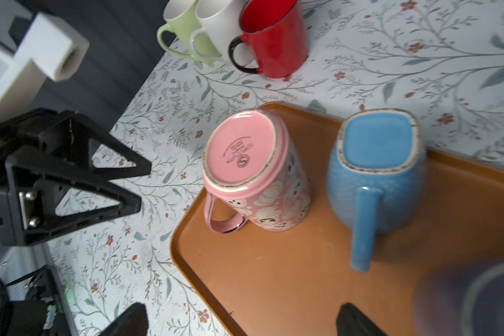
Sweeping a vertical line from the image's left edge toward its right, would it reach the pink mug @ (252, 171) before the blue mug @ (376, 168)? yes
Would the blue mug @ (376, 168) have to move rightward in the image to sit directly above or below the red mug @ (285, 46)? no
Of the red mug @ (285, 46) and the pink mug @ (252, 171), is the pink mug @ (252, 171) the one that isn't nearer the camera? no
